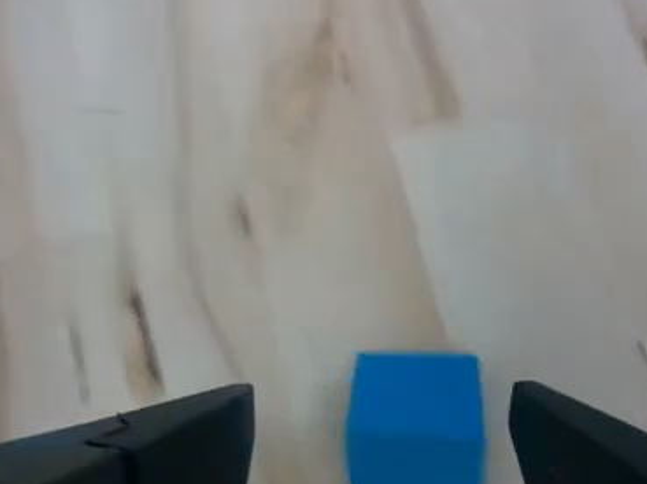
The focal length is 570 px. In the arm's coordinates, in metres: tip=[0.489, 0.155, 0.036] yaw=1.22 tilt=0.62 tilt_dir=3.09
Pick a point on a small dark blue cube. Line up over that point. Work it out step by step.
Small dark blue cube: at (414, 434)
Going straight down, the gripper lands at: (389, 413)
Error right in the image: about 0.006 m
Error up in the image: about -0.004 m
Image right, in the arm's axes = (cos(yaw), sin(yaw)) = (cos(1.22), sin(1.22)) = (0.344, 0.939)
Image up, in the arm's axes = (-sin(yaw), cos(yaw)) = (-0.939, 0.344)
Move = error right * image right + error up * image up = 0.006 * (0.344, 0.939) + (-0.004) * (-0.939, 0.344) = (0.006, 0.004) m
Goal = tip + move = (0.489, 0.155) + (0.006, 0.004) = (0.495, 0.159) m
Length of the move = sqrt(0.006^2 + 0.004^2) = 0.007 m
Already lined up (within 0.02 m)? 0.007 < 0.02, so yes
